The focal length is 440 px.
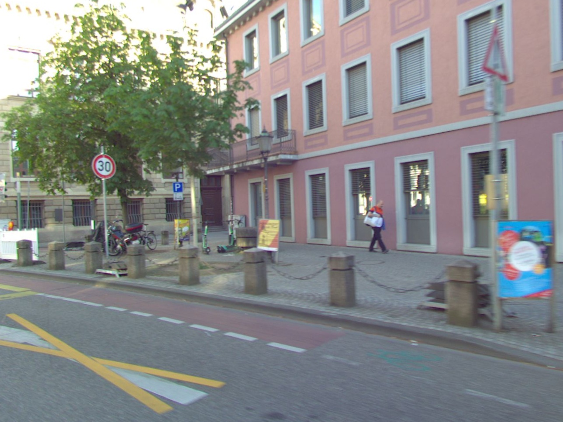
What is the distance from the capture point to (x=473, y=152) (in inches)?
469

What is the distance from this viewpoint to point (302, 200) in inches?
721

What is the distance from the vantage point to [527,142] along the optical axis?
10.7m

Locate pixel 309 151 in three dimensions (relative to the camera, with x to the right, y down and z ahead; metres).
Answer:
(1.14, -2.37, 17.80)

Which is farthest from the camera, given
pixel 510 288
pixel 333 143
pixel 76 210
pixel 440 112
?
pixel 76 210

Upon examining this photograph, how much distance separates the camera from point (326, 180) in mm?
16953

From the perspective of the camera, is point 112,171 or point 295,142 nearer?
point 112,171

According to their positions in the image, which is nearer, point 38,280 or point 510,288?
point 510,288

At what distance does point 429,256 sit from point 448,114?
4.06 metres

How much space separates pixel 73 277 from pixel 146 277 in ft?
7.05

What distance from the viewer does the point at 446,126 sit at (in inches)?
495

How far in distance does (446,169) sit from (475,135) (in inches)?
49.3

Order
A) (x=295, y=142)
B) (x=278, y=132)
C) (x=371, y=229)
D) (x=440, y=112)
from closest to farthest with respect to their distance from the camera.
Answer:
(x=440, y=112) < (x=371, y=229) < (x=295, y=142) < (x=278, y=132)

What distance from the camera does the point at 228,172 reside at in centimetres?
2189

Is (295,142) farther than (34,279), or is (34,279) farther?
(295,142)

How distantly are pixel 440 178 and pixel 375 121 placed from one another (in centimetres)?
322

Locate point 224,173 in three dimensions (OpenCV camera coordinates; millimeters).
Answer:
(-2949, -1857, 22459)

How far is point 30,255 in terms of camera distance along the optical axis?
12.7 meters

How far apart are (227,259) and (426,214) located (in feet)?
22.4

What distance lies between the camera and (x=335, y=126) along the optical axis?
647 inches

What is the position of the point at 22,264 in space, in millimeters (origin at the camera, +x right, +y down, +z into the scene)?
(-7435, 1506, 12514)

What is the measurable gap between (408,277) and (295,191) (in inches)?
378

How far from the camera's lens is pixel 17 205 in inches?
1111
